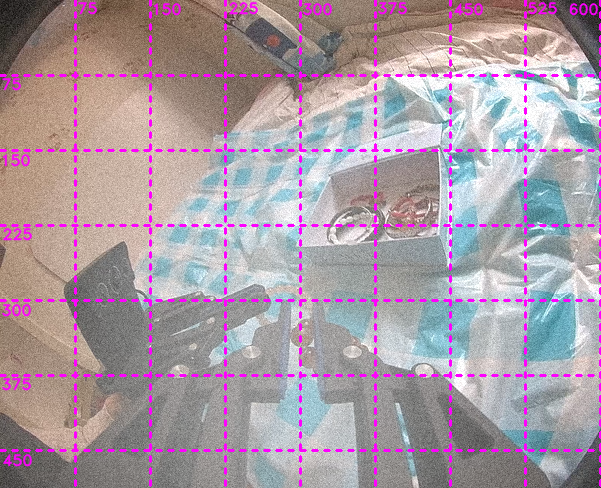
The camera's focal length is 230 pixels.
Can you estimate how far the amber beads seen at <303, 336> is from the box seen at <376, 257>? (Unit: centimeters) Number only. 15.1
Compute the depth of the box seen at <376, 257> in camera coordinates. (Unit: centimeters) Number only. 23.6
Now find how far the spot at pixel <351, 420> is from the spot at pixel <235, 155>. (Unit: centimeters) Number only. 75.5
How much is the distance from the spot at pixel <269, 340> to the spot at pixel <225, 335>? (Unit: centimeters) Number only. 9.0
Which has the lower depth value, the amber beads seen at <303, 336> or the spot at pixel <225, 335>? amber beads seen at <303, 336>
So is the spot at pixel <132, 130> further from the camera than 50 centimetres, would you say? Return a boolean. True
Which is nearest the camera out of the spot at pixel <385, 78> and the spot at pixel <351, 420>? spot at pixel <351, 420>
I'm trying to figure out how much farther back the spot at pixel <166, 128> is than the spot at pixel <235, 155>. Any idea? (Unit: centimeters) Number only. 13.2
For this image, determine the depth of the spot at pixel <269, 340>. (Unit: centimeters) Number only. 8.8
